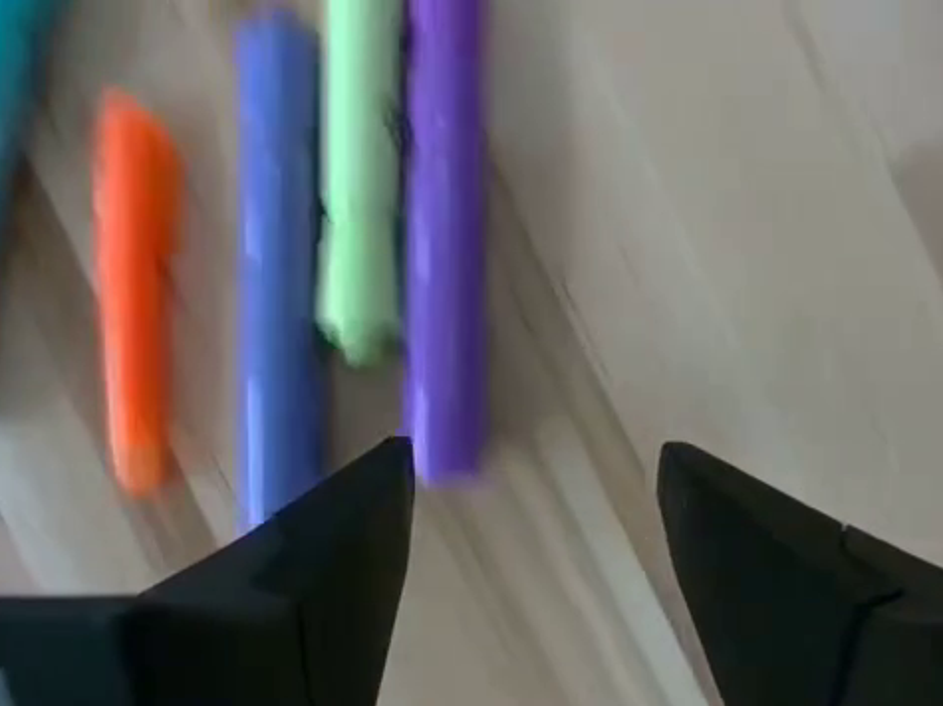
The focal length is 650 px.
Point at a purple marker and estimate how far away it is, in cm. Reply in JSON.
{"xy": [443, 80], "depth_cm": 14.0}
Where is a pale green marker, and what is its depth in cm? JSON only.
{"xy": [360, 324], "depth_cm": 13.9}
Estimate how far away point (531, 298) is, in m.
0.154
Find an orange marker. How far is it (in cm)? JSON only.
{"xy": [139, 165], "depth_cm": 14.5}
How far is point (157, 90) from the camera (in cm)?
15.3
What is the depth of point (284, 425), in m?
0.139
